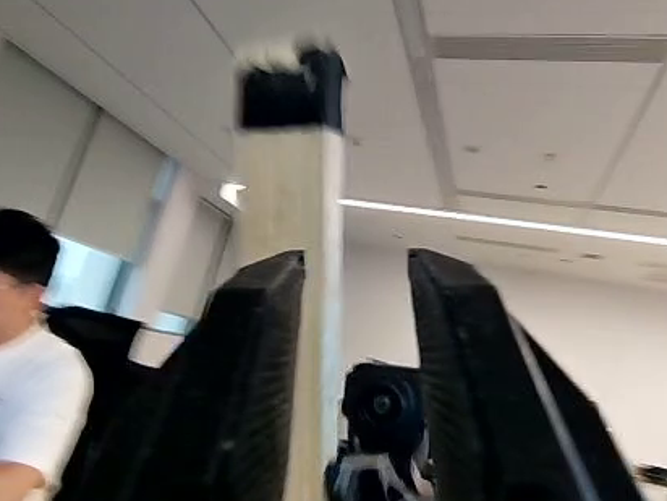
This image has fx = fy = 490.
Checking: how far is the surface at (251,328) from my camera right now?
A: 6.8 centimeters
B: 12.5 centimeters
A
What is the depth value of the surface at (20,415)?
A: 60.5 centimeters
B: 100.6 centimeters
B
Which has more distance from the camera: the surface at (442,312) or the surface at (0,291)?
A: the surface at (0,291)
B: the surface at (442,312)
A
Estimate the distance from the camera to the surface at (520,362).
A: 6.2 centimeters
B: 9.7 centimeters
A
The surface at (2,331): more than 50 centimeters from the lens or not?
A: No
B: Yes
B
